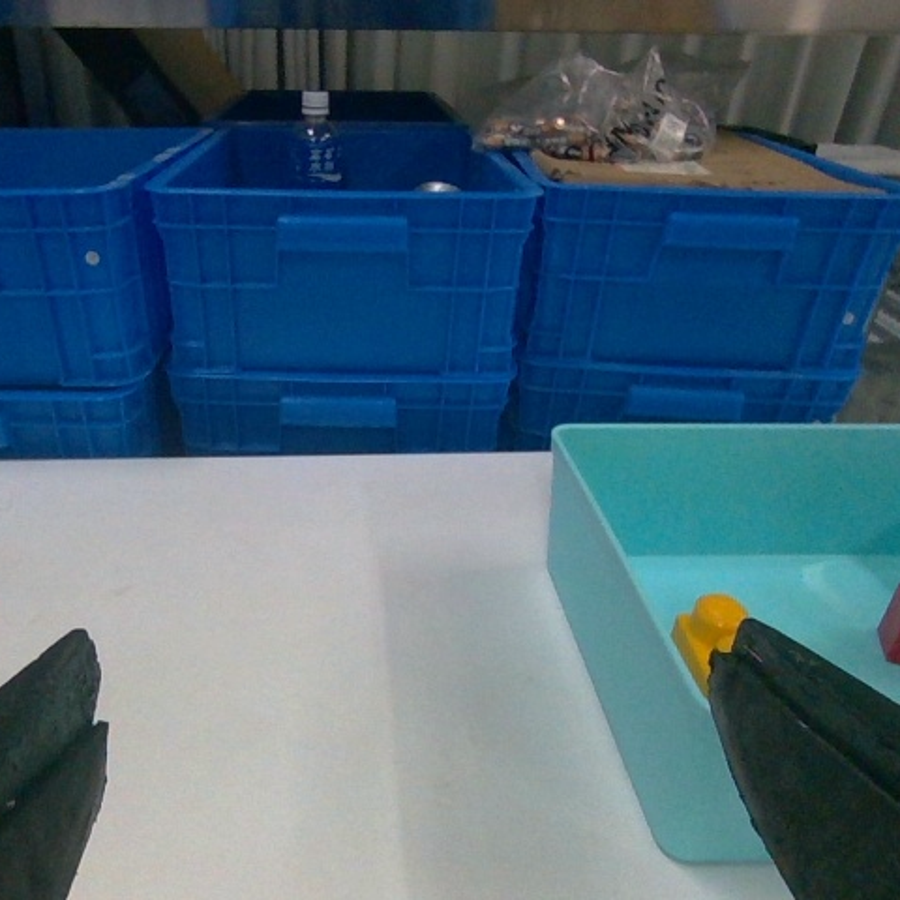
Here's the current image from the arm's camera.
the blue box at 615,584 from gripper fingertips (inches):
12
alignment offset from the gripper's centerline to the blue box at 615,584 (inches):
right: 5, down: 6
